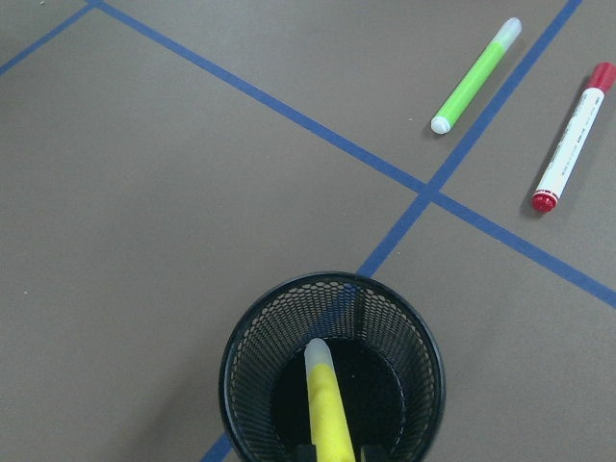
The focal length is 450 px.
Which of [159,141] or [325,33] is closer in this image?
[159,141]

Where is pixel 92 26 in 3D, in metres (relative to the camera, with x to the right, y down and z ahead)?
(-0.215, -0.206, 0.444)

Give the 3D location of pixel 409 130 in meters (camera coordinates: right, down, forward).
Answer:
(0.079, -0.080, 0.350)

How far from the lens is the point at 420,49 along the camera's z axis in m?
0.388

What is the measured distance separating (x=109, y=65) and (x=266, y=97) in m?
0.159

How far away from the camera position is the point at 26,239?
33.7 centimetres

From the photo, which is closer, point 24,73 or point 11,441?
point 11,441

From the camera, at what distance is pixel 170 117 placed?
379mm

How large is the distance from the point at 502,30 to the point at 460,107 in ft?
0.309

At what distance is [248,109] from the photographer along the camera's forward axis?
375 millimetres

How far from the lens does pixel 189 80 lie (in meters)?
0.397

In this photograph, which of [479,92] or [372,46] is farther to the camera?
[372,46]

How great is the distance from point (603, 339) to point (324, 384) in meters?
0.177

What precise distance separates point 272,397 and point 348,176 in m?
0.165

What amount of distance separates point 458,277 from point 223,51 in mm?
288

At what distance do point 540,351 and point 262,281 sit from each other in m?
0.178

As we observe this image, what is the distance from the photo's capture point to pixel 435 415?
0.171m

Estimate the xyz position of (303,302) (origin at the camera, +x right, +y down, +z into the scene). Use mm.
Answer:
(-2, 34, 216)

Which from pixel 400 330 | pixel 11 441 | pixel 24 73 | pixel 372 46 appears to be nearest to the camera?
pixel 400 330

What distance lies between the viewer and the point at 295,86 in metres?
0.383

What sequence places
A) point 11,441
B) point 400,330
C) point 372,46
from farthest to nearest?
point 372,46, point 11,441, point 400,330

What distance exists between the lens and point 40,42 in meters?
0.441

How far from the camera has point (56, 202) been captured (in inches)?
13.77
